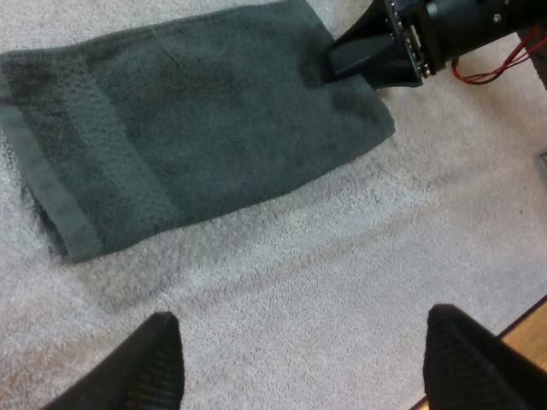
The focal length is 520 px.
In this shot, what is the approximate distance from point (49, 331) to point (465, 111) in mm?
427

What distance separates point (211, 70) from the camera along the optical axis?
1.280 feet

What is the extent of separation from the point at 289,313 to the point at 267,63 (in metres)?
0.198

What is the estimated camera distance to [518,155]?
1.802ft

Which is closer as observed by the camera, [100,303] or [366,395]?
[100,303]

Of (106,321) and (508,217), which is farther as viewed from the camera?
(508,217)

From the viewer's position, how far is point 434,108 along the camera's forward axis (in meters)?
0.508

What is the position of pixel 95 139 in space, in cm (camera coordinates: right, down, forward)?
(-12.3, -4.9, 34.1)

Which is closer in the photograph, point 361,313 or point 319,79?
point 361,313

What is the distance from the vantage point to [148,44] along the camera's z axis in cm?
37.5

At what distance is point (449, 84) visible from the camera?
530mm

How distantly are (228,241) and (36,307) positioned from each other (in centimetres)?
12.6

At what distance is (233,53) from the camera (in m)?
0.406

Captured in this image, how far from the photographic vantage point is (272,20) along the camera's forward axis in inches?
17.26

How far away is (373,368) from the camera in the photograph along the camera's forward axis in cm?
39.0

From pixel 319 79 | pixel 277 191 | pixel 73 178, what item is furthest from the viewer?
pixel 319 79

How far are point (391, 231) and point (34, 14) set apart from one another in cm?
30.8

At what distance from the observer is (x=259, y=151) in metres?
0.392

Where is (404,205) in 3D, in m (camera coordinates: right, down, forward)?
(0.104, -0.008, 0.452)

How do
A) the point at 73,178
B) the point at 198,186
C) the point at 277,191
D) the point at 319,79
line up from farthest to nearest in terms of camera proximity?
1. the point at 319,79
2. the point at 277,191
3. the point at 198,186
4. the point at 73,178

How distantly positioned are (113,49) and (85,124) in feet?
0.197

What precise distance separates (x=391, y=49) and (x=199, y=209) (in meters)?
0.189

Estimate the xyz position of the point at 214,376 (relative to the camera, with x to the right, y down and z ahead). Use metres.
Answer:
(-0.044, 0.103, 0.333)
